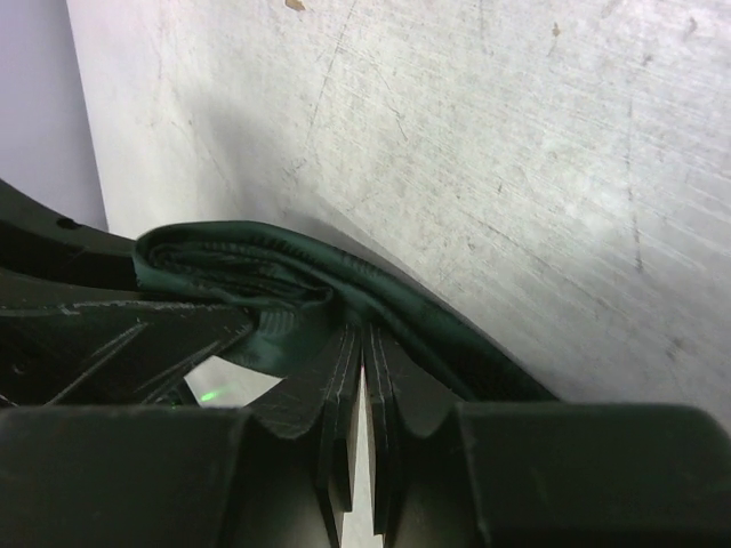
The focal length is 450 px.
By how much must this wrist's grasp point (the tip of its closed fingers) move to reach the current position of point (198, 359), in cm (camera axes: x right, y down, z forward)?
(-6.0, 1.4, 2.1)

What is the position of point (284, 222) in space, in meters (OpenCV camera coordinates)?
(-0.033, -0.021, 0.192)

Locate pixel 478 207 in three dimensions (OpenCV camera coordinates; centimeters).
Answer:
(2.9, -1.6, 11.2)

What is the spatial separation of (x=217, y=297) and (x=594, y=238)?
124 millimetres

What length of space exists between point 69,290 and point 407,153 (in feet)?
0.401

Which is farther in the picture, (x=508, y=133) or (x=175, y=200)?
(x=175, y=200)

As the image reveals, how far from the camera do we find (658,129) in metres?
0.077

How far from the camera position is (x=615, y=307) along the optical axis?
3.59 inches

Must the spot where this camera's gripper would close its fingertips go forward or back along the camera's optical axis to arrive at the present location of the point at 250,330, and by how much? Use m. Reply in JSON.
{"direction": "forward", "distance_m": 0.020}

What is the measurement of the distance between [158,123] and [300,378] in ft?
0.864

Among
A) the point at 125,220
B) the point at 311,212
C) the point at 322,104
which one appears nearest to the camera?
the point at 322,104

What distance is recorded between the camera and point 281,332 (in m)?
0.163

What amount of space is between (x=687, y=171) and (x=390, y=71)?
7.7cm

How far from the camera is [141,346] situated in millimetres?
162

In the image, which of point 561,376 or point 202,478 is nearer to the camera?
point 202,478

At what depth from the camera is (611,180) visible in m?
0.085

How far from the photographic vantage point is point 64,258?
0.545 feet

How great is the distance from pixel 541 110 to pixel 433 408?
0.064 m

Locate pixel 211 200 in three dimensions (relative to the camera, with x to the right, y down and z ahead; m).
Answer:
(-0.086, -0.041, 0.254)

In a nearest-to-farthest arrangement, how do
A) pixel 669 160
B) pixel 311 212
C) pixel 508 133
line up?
pixel 669 160
pixel 508 133
pixel 311 212

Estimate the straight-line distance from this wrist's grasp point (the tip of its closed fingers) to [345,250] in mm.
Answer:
30

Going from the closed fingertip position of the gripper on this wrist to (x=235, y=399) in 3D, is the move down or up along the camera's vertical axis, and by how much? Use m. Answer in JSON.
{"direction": "down", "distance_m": 0.073}

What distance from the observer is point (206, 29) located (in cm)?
20.4

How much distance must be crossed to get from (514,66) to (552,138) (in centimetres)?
1.8

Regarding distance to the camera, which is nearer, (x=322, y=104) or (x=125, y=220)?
(x=322, y=104)

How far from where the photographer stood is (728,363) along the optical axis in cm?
7.8

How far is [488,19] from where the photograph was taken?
0.317 ft
